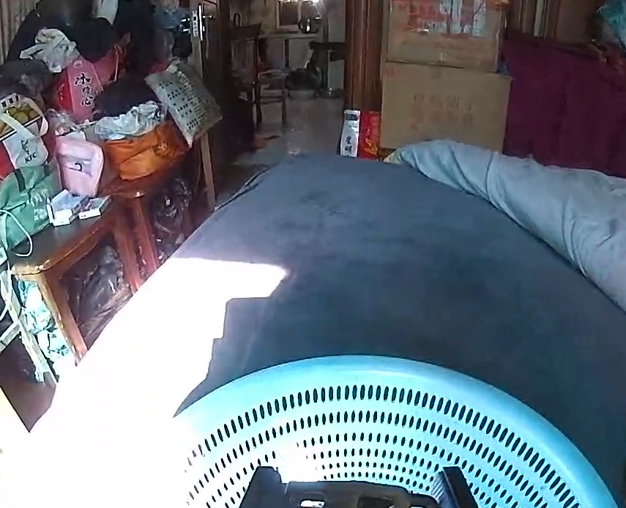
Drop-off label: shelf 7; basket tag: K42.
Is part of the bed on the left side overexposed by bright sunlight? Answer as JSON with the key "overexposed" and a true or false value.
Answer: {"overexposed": true}
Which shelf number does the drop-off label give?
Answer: The drop-off label gives shelf 7.
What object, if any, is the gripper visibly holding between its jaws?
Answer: Nothing visible
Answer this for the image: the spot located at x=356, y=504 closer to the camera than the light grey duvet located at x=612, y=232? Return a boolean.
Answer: True
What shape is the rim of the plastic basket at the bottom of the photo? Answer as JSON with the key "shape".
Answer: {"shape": "round"}
